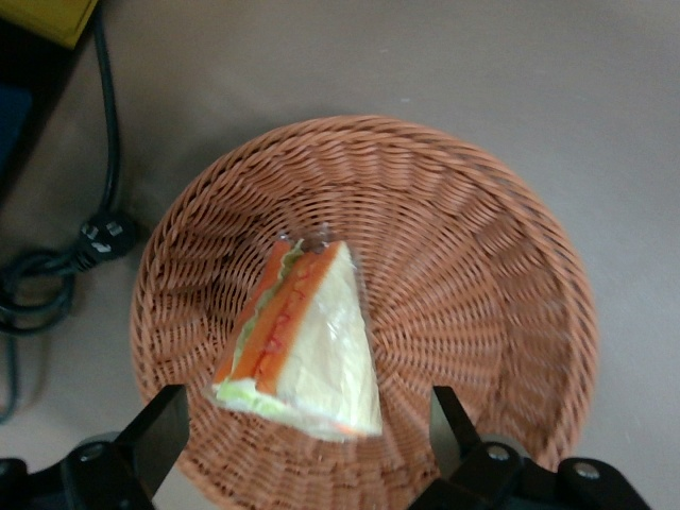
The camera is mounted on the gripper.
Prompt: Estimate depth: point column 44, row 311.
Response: About 334 millimeters

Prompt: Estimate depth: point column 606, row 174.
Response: About 272 millimeters

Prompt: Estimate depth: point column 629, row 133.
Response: About 267 millimeters

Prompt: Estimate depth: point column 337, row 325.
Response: About 234 millimeters

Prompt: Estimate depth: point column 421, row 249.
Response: About 280 millimeters

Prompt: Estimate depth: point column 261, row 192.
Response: About 275 millimeters

